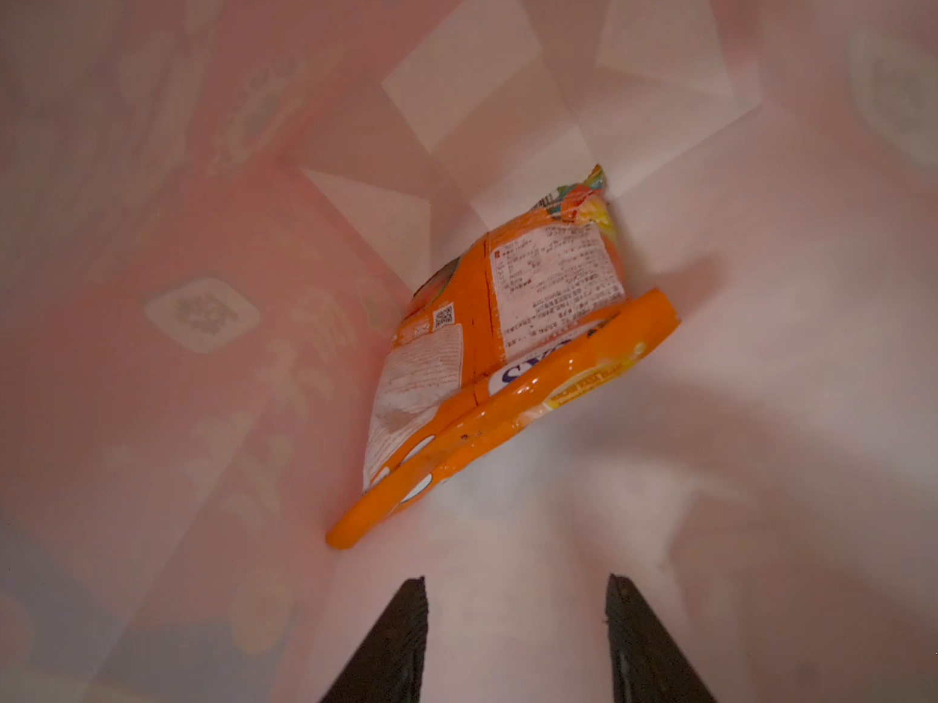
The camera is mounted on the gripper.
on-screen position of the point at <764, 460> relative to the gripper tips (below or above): above
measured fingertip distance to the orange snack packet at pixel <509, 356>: 9 centimetres
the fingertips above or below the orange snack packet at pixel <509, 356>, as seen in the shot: below
